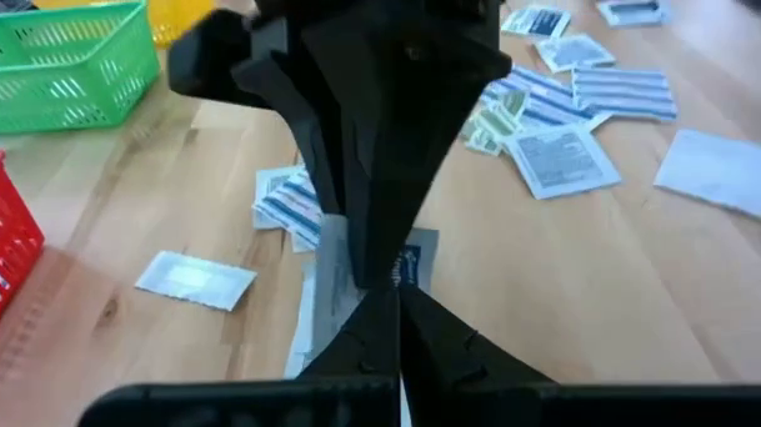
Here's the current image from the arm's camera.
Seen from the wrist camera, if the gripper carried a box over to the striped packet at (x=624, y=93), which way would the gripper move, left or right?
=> right
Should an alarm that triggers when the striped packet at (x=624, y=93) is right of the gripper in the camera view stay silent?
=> no
